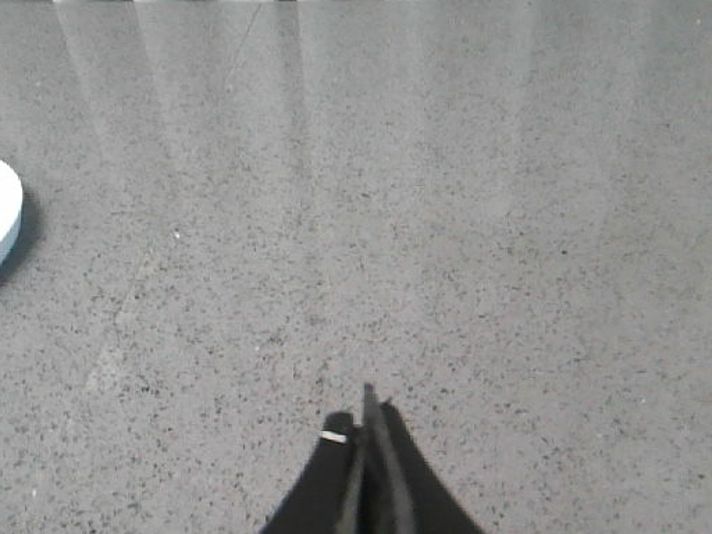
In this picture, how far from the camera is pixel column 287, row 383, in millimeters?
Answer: Close to 311mm.
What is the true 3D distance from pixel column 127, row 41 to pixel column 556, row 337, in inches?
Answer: Just about 19.6in.
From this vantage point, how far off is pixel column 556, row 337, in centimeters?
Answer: Maybe 32.9cm.
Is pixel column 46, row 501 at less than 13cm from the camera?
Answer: Nope.
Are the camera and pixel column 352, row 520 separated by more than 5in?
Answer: Nope.
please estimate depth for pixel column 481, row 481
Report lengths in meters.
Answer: 0.270m from the camera.
